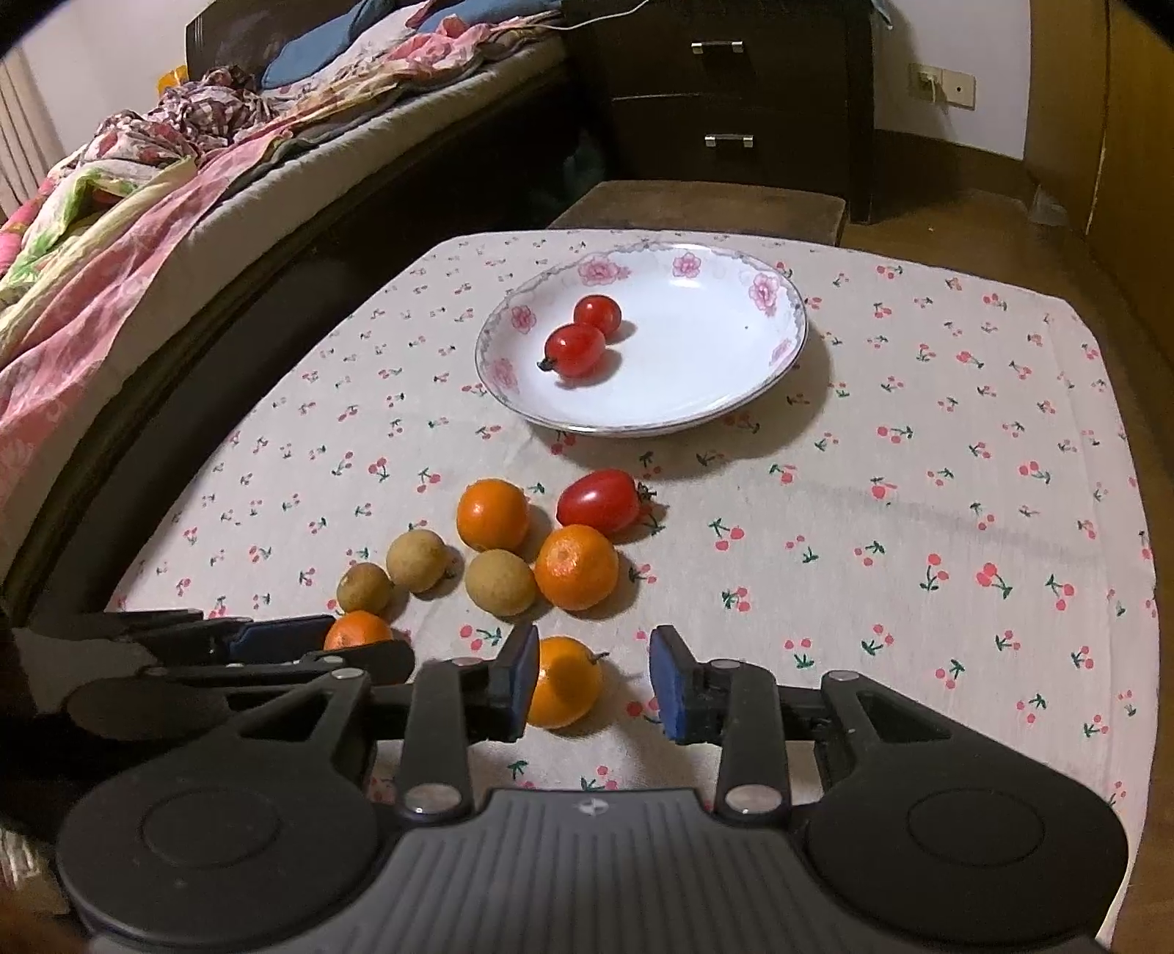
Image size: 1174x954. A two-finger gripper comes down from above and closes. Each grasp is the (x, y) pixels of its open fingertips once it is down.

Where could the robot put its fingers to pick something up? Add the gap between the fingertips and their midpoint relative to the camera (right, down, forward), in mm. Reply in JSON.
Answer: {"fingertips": [[527, 522], [577, 669]], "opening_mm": 78, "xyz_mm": [-18, 33, 232]}

